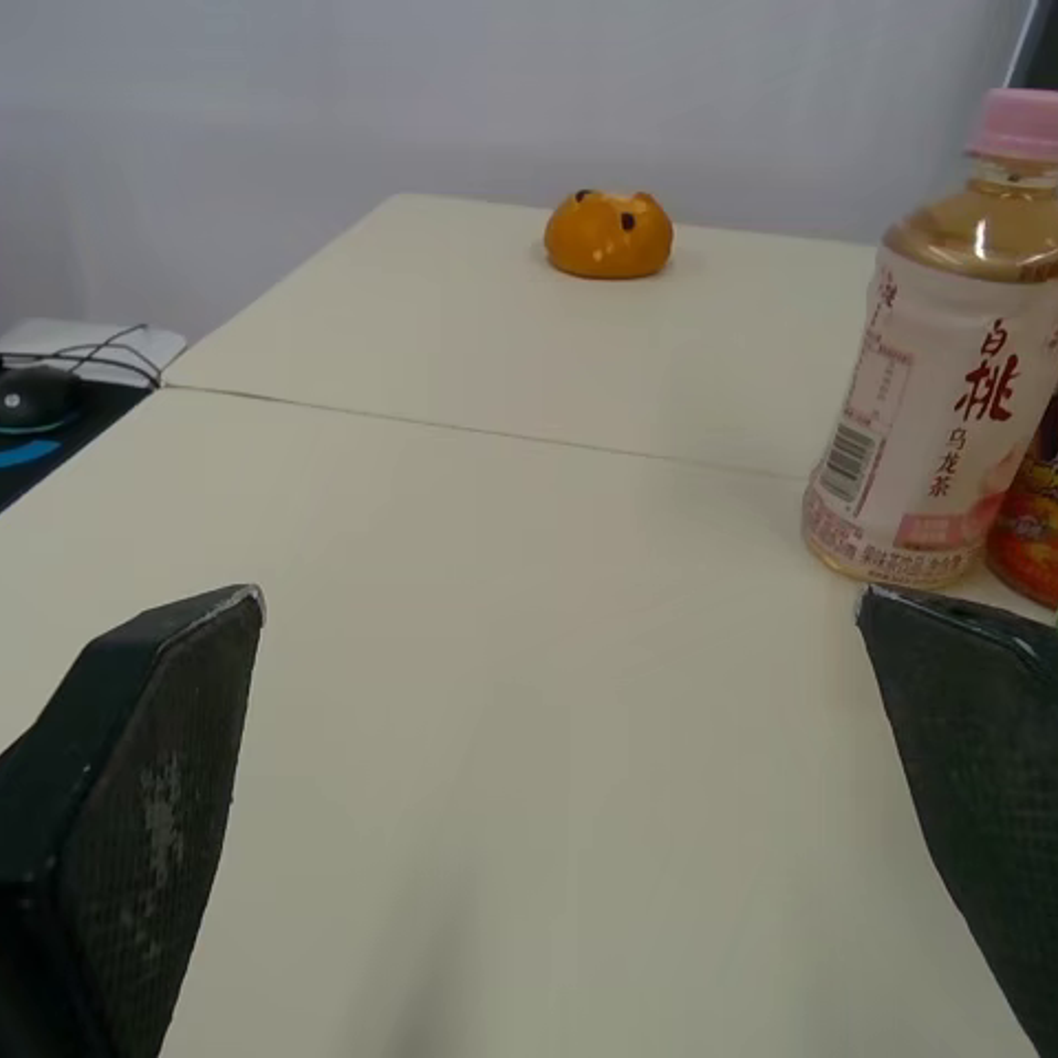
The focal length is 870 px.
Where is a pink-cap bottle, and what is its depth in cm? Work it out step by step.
Location: (951, 366)
Edge pixels: (866, 580), (1057, 94)
Size in the image = sqrt((1057 - 866)^2 + (580 - 94)^2) = 522 px
Actual size ≈ 15.2 cm
Distance = focal length * actual size / size in the image = 870 * 15.2 / 522 = 25.3 cm
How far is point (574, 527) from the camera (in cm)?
32.3
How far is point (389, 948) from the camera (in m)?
0.182
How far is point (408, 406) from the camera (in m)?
0.398
